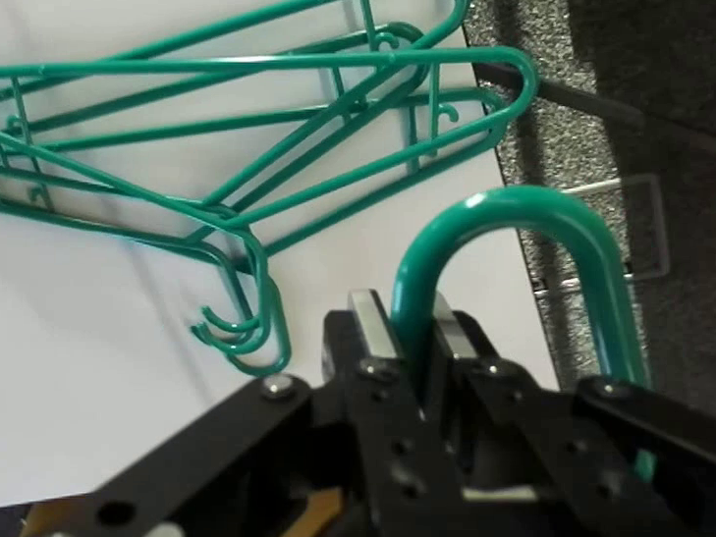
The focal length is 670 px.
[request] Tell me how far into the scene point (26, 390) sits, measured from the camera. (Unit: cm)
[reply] 62.6 cm
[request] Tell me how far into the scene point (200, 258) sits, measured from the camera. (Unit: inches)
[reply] 20.8 in
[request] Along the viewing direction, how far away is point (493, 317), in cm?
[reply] 54.1 cm
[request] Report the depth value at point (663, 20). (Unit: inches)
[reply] 44.5 in
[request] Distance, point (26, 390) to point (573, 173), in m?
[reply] 0.993 m
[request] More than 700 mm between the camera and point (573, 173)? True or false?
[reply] true
